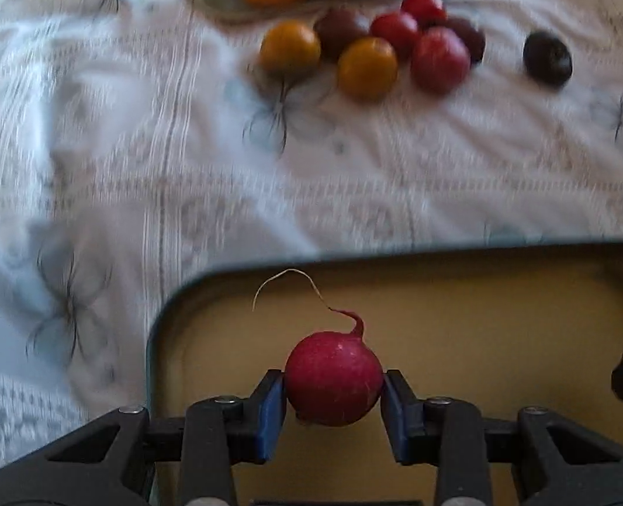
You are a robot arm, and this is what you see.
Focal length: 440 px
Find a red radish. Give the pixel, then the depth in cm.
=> (333, 385), 13.1 centimetres
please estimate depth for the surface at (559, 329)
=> approximately 21.9 centimetres
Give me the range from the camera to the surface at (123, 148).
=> approximately 22.5 centimetres
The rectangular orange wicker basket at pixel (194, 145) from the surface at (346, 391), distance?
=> rectangular orange wicker basket not found
